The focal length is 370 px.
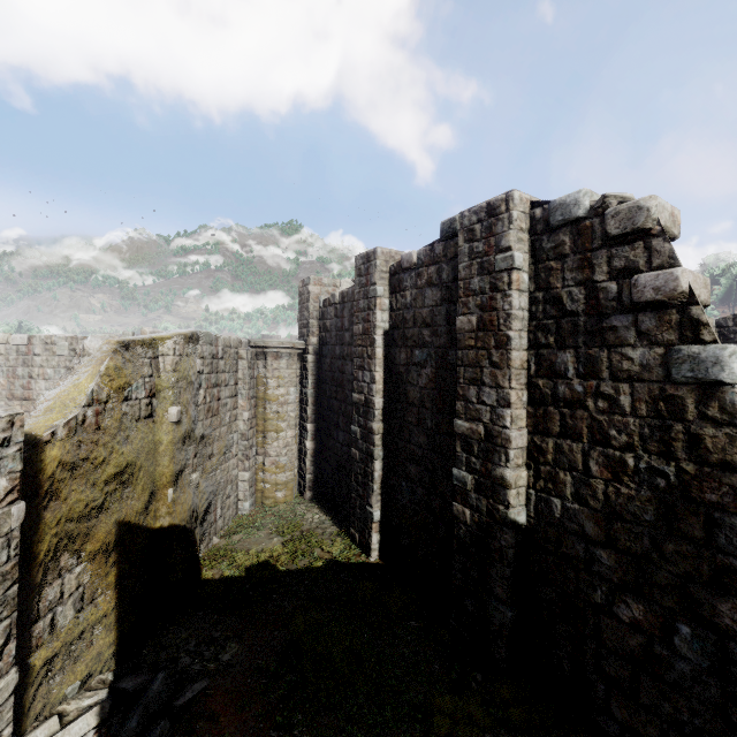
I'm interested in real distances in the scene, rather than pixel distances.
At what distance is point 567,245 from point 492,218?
1.39 metres

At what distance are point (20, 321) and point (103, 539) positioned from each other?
7336cm

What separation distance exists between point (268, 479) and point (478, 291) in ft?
34.9

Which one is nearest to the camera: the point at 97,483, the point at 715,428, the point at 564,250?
the point at 715,428

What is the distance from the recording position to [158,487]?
7.97 metres

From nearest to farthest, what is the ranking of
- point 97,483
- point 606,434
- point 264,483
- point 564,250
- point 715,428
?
point 715,428 < point 606,434 < point 564,250 < point 97,483 < point 264,483

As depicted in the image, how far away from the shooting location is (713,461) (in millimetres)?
4254

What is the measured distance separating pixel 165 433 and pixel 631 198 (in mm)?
9353

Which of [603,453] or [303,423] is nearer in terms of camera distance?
[603,453]

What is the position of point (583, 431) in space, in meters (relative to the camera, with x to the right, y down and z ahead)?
(3.21, 0.94, 5.52)

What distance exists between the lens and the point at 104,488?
633cm

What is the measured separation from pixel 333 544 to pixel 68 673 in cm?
625

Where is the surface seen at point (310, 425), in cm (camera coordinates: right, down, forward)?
(-223, 218, 1412)

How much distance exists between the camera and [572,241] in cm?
567

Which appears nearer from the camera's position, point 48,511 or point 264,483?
point 48,511

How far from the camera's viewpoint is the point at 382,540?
10055 millimetres

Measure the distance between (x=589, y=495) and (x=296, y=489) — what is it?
11537mm

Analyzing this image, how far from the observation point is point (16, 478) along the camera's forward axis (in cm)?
449

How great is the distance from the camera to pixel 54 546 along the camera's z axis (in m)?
5.39

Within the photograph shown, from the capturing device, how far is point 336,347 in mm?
12836

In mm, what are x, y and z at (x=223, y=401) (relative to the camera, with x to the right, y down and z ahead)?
(-4562, 1036, 11633)

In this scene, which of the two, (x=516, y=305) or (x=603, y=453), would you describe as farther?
(x=516, y=305)

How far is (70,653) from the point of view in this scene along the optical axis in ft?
19.3
